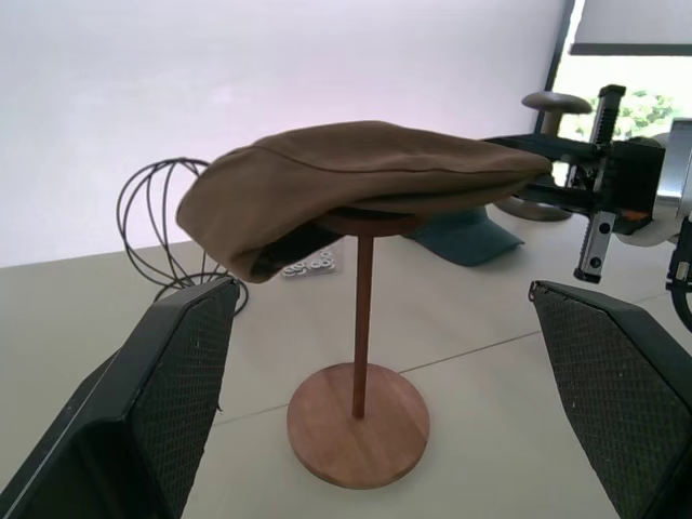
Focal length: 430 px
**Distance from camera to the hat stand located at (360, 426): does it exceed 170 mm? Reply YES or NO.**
YES.

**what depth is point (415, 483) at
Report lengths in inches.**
14.3 in.

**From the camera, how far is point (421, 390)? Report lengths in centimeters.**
45.3 cm.

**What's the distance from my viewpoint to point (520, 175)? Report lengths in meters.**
0.230 m.

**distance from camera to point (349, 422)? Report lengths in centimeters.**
40.7 cm.

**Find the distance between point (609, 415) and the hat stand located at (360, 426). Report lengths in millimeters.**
354 mm.

